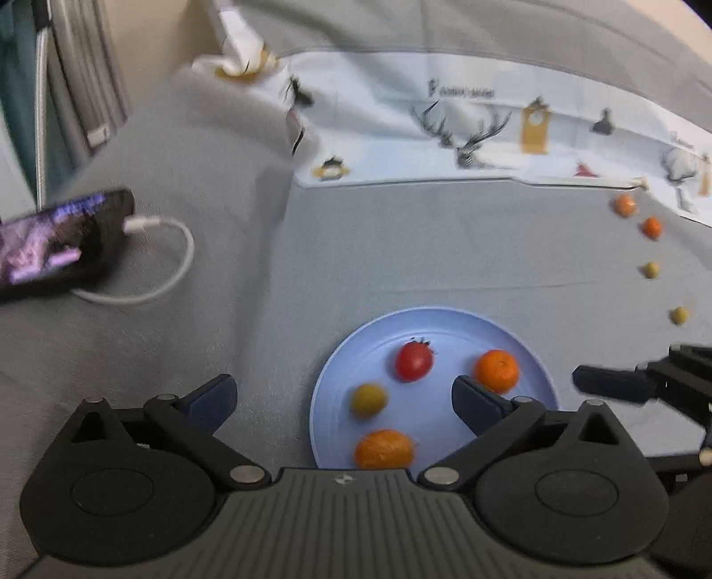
1. Figure out whether the blue plate at (418, 409) or the phone at (92, 240) is nearer the camera. Tell me briefly.
The phone, it seems.
2. Planning a pinch grasp on the small yellow-green fruit at (369, 399): how wide is it? Tell me briefly.
30 mm wide.
3. Compute the depth of the small yellow-green fruit at (369, 399) in camera coordinates. Tell me briefly.
About 241 mm.
4. Out of the orange fruit at (382, 449) and the grey cloth at (293, 266), which one is the farther away? Answer in a sentence.
That's the grey cloth.
